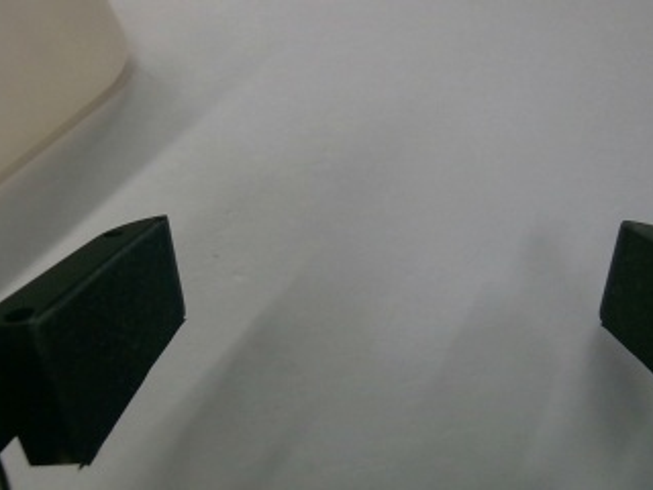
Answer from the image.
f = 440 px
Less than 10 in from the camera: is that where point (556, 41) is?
Yes.
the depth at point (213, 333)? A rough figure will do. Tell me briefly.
The depth is 5 in.
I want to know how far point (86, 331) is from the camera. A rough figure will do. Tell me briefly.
Around 3 in.
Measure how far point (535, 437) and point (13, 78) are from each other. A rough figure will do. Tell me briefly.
They're about 7 in apart.
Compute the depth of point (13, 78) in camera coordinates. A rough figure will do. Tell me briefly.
Maybe 6 in.
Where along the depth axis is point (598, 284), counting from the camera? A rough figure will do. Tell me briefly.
Maybe 4 in.
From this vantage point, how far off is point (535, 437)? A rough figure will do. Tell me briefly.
The depth is 4 in.
